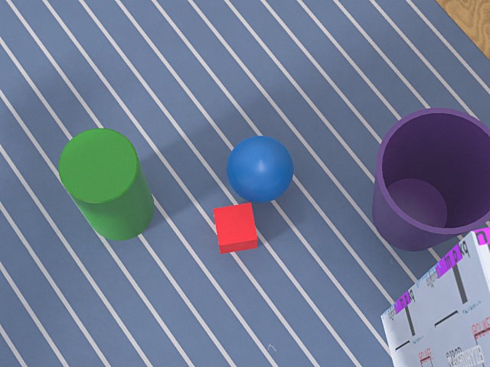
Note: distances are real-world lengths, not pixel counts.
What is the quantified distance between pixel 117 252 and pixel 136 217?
39 mm

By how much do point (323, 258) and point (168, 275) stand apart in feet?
0.304

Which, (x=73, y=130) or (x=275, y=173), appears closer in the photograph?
(x=275, y=173)

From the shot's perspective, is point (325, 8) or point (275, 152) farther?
point (325, 8)

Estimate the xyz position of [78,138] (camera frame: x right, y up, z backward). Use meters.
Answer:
(-0.086, 0.024, -0.429)

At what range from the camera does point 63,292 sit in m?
0.488

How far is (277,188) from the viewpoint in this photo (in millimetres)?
477

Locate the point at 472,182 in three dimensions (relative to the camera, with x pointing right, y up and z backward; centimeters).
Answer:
(12.6, 0.1, -46.1)

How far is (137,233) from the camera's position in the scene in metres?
0.493

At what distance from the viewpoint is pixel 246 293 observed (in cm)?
48.8

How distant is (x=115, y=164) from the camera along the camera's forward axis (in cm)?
42.5

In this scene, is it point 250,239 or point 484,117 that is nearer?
point 250,239

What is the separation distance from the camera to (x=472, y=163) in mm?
455

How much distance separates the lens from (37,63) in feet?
1.745

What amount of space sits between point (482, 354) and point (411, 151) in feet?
0.599

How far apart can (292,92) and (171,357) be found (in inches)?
7.12

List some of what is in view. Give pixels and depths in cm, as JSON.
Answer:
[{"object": "cube", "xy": [235, 228], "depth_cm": 47.6}, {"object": "ball", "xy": [259, 169], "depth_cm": 47.0}]

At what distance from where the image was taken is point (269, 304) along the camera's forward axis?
1.593 ft
